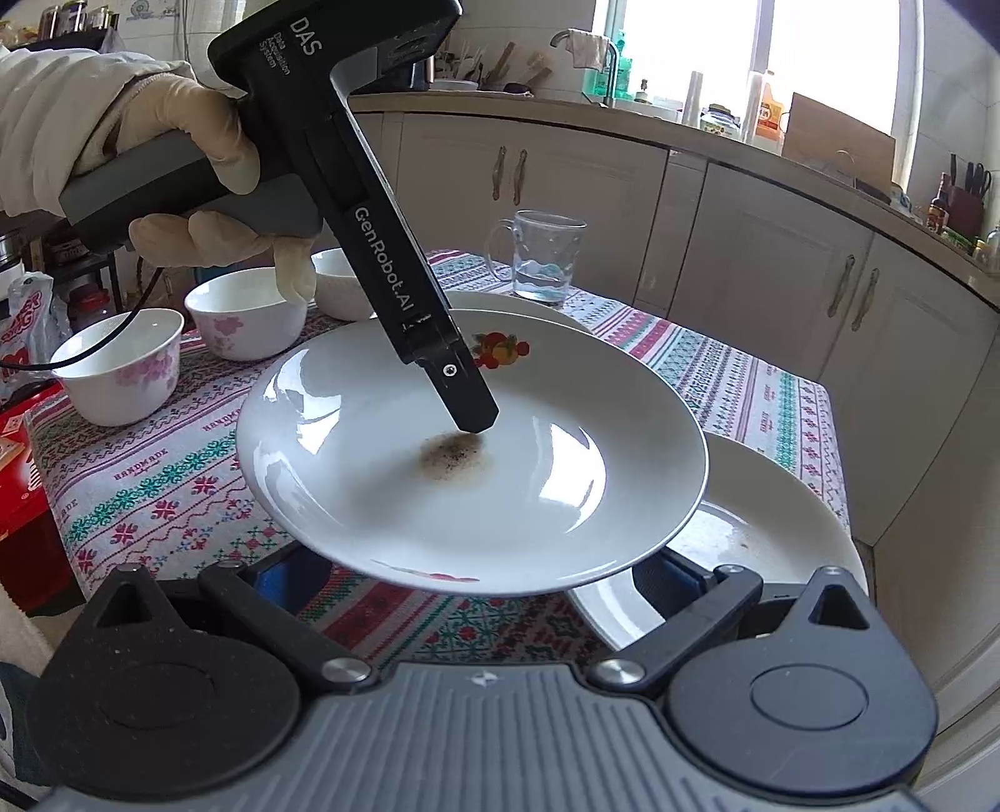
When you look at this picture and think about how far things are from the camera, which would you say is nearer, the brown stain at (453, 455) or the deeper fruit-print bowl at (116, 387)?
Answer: That's the brown stain.
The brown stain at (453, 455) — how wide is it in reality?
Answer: Maybe 2.4 cm.
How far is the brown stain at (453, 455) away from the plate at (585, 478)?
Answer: Somewhere around 4.9 cm.
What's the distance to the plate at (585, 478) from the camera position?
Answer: Depth: 16.6 cm.
